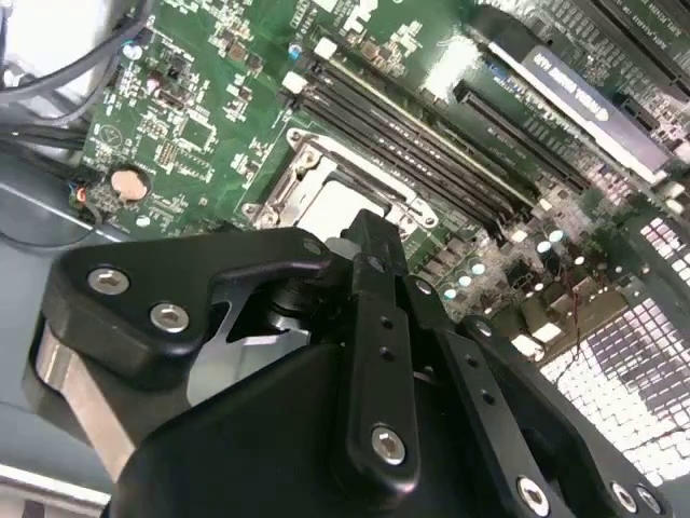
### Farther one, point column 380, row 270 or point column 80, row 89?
point column 80, row 89

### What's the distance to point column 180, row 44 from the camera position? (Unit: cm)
20.9

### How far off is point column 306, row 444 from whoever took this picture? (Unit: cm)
6.5

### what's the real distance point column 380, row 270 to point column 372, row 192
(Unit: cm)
13.4

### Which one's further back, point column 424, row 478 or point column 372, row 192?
point column 372, row 192

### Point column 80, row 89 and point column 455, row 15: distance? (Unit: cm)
20.5

